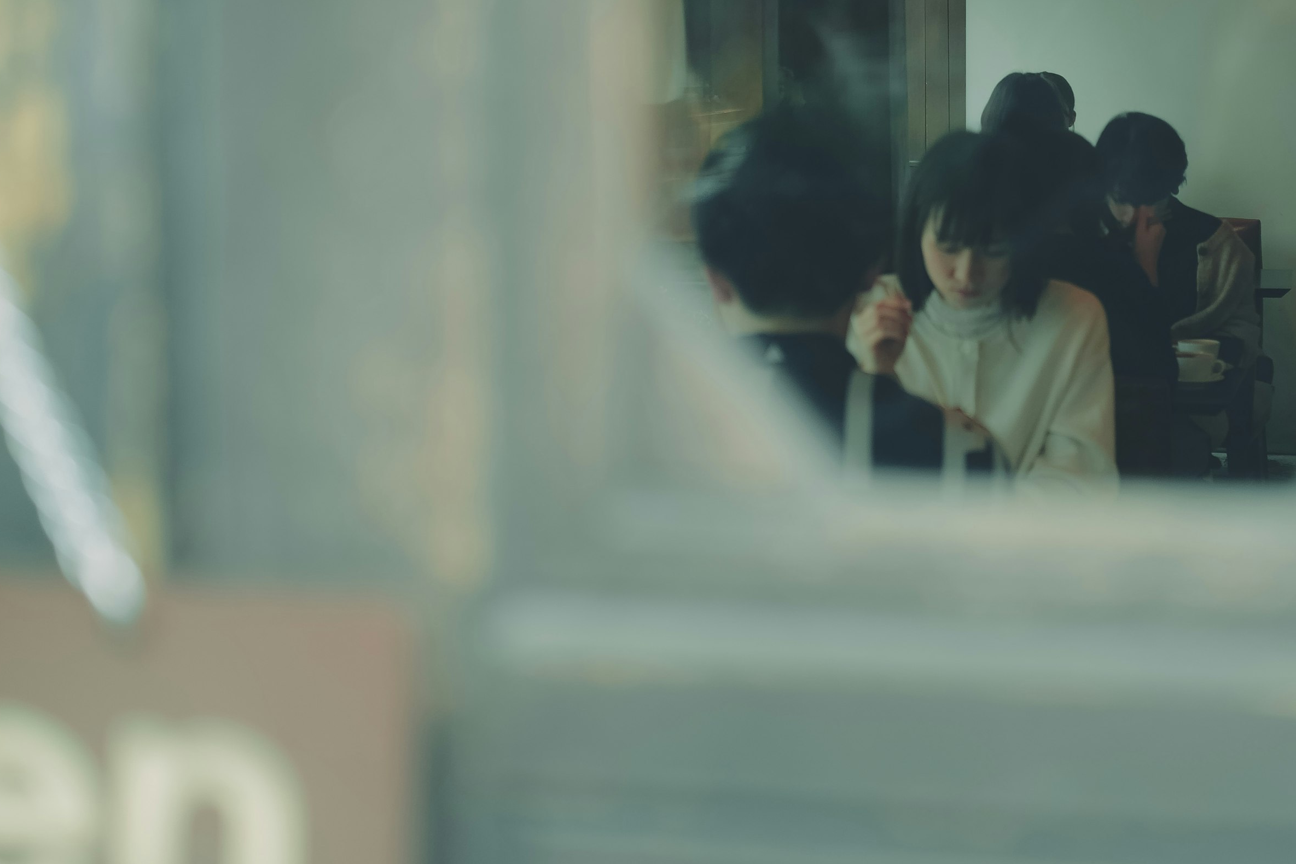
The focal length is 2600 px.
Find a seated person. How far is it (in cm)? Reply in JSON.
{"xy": [810, 281], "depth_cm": 395.6}
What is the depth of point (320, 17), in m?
2.570
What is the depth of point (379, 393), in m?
2.576
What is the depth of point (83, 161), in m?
2.567
